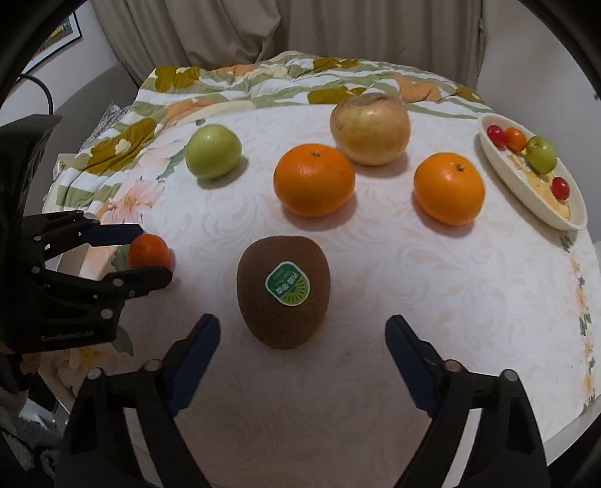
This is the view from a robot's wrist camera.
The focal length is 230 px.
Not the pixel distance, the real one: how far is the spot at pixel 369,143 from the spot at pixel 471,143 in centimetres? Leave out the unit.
18.0
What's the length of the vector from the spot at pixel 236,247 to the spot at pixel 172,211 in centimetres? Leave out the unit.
8.8
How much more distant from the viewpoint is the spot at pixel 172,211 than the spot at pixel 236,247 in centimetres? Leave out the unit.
2.8
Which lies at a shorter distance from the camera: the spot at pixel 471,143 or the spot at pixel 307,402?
spot at pixel 307,402
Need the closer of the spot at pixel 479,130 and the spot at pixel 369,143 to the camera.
spot at pixel 369,143
